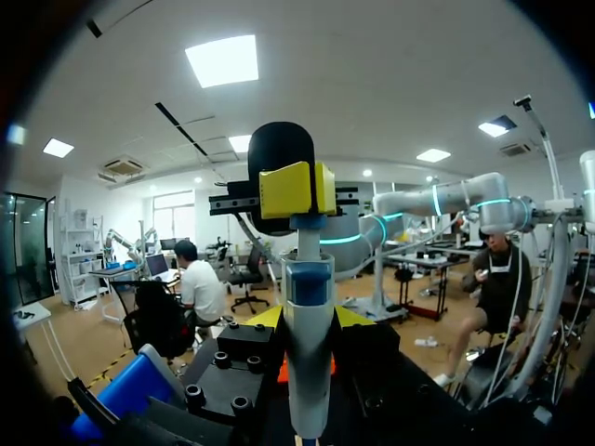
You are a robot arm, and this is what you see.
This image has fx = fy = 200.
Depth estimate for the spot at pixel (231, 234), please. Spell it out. five hundred three centimetres
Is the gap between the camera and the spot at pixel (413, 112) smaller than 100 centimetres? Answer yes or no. no
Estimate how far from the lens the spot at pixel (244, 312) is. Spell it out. two hundred sixty-five centimetres
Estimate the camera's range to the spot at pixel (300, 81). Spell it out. one hundred fifty-eight centimetres
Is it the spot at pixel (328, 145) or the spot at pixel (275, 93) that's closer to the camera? the spot at pixel (275, 93)
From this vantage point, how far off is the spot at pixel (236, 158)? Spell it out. three hundred fifty centimetres
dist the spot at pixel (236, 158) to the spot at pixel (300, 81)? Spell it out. two hundred thirty-three centimetres
